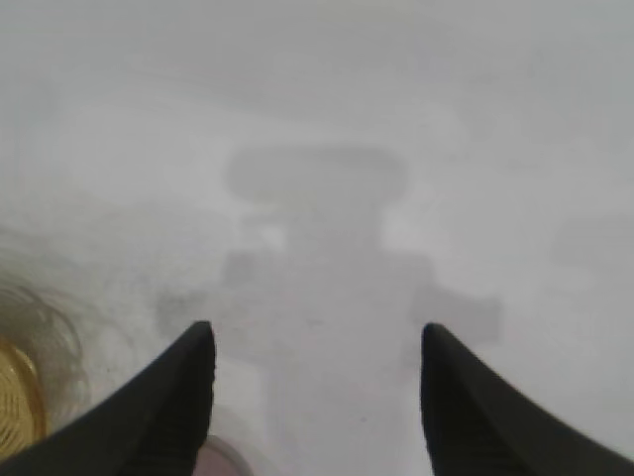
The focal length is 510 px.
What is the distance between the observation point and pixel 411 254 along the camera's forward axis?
0.790ft

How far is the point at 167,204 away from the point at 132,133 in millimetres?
38

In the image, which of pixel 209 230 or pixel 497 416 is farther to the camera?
pixel 209 230

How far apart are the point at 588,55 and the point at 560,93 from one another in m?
0.023

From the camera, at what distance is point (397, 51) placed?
0.244 meters

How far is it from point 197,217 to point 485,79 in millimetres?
152

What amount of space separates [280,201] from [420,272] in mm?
74

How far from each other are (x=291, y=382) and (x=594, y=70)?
0.675ft

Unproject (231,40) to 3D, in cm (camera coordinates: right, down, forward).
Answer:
(-4.3, -9.0, 24.5)

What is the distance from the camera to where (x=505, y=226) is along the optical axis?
241mm

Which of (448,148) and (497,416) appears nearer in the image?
(497,416)

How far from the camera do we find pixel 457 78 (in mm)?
243

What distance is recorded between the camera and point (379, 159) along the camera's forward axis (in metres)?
0.242

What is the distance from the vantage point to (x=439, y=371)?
0.105 metres

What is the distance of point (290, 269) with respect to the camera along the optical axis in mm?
241

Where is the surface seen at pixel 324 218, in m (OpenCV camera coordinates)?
(0.002, -0.004, 0.241)

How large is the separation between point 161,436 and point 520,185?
0.205m

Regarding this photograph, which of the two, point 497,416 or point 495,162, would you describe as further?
point 495,162

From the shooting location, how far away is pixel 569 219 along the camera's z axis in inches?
9.47

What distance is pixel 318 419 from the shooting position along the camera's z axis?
240mm

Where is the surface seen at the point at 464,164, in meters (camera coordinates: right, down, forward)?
(0.068, -0.030, 0.241)
